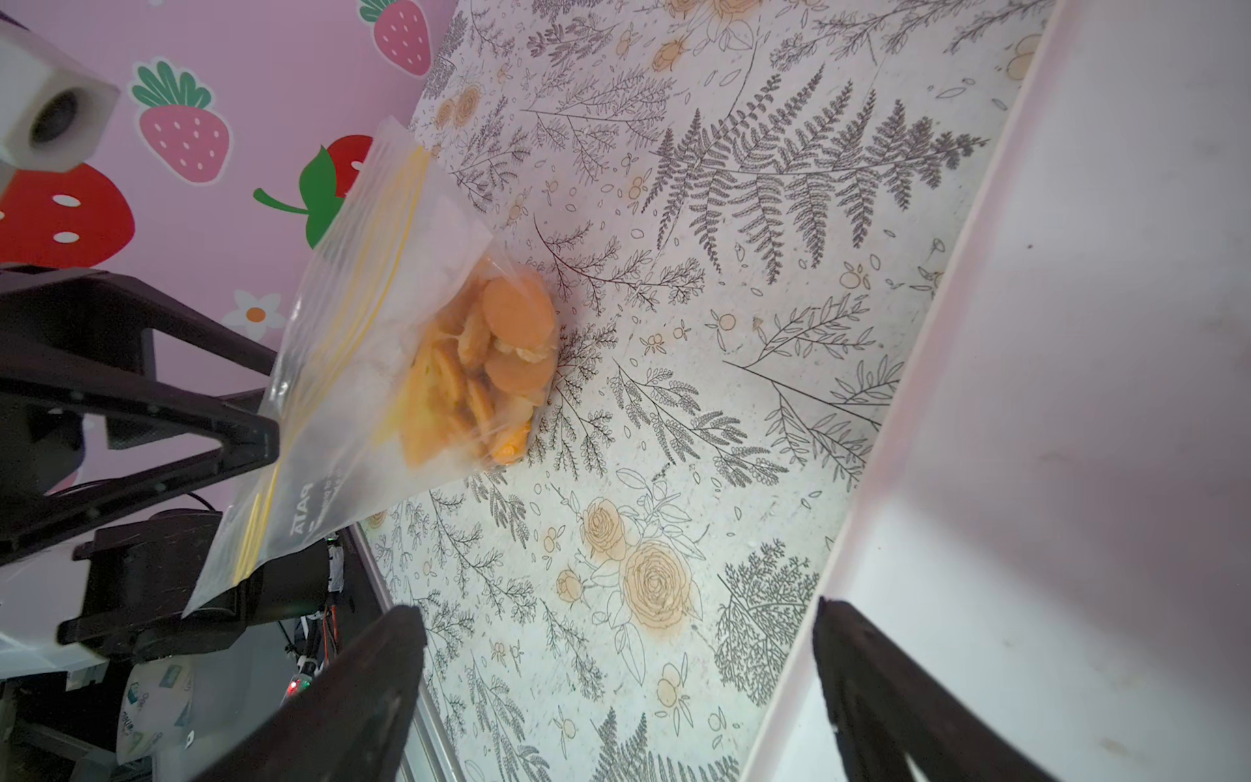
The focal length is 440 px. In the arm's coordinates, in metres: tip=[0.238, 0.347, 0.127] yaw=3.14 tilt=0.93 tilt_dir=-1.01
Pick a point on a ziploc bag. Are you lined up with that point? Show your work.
Ziploc bag: at (436, 386)
Spot straight below the gripper: (780, 580)
Gap right in the image ~ -0.149 m
Gap up in the image ~ 0.085 m
Image right, in the arm's axes = (cos(yaw), sin(yaw)) = (cos(3.14), sin(3.14)) = (-1.000, 0.002)
Image up, in the arm's axes = (-sin(yaw), cos(yaw)) = (-0.002, -1.000)
Move = gap right * image right + gap up * image up = -0.149 * (-1.000, 0.002) + 0.085 * (-0.002, -1.000) = (0.149, -0.085) m
Target = tip + move = (0.238, 0.347) + (0.149, -0.085) = (0.387, 0.262) m
Length of the move = sqrt(0.149**2 + (-0.085)**2) = 0.172 m
Lined up (within 0.02 m)? 0.172 >= 0.02, so no
